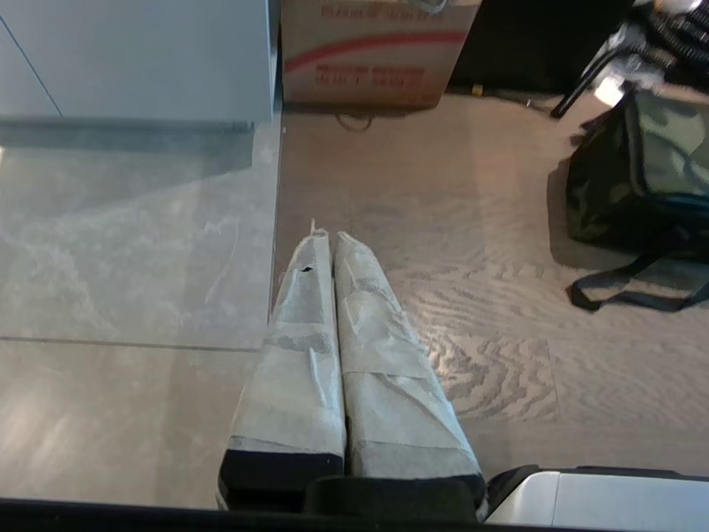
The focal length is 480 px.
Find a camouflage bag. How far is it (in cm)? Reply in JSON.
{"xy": [663, 163], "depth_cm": 65.7}
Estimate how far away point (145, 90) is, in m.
0.709
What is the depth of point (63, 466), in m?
0.657
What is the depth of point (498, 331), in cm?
74.2
